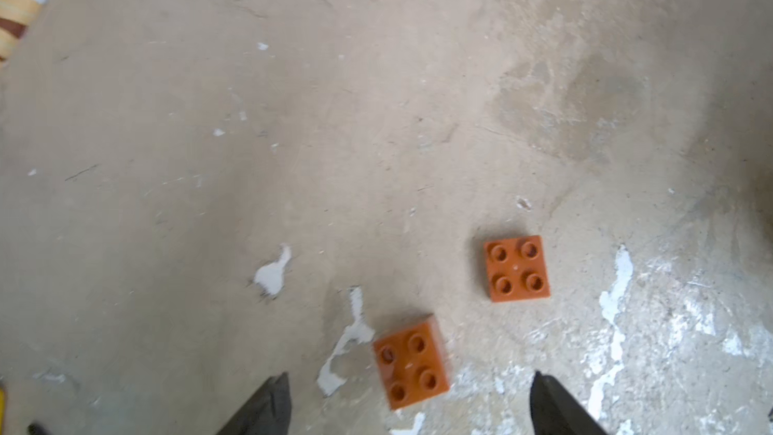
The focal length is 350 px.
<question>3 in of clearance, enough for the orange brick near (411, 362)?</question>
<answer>yes</answer>
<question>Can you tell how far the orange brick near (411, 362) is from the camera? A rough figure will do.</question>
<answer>Estimated at 17 cm.</answer>
